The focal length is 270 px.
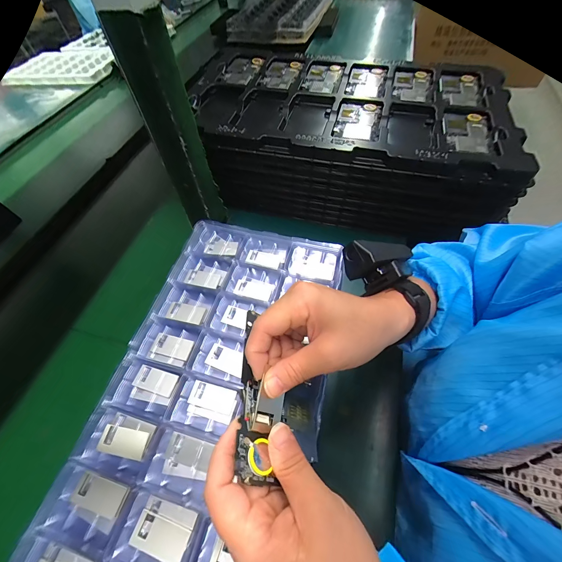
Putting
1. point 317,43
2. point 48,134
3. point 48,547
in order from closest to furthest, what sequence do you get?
point 48,547 → point 48,134 → point 317,43

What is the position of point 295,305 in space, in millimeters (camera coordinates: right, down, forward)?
(10, 17, 188)

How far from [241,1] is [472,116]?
177.3 centimetres

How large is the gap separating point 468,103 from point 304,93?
11.26 inches

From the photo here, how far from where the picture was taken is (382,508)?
0.293 meters

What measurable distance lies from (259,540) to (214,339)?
183 millimetres

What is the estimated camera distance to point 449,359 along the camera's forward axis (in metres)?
0.234

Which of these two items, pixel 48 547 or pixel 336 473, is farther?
pixel 336 473

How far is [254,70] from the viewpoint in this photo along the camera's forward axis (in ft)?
1.845

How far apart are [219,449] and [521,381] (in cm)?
20.2

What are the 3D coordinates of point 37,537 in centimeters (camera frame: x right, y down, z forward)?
(-18.9, 19.9, 21.1)

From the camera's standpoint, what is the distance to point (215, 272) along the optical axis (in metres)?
0.340

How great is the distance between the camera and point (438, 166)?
14.75 inches

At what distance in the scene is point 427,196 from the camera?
408 millimetres

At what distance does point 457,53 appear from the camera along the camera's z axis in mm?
1194

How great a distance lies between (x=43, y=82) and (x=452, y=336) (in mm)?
1449

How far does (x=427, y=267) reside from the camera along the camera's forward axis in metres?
0.259

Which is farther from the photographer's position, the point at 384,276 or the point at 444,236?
the point at 444,236

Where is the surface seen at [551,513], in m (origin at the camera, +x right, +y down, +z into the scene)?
(0.153, 0.132, 0.154)

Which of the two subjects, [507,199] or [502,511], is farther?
[507,199]

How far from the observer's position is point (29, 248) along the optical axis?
0.671 metres

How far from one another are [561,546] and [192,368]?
0.902 feet

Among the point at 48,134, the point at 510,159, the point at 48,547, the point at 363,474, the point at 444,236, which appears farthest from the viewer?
the point at 48,134
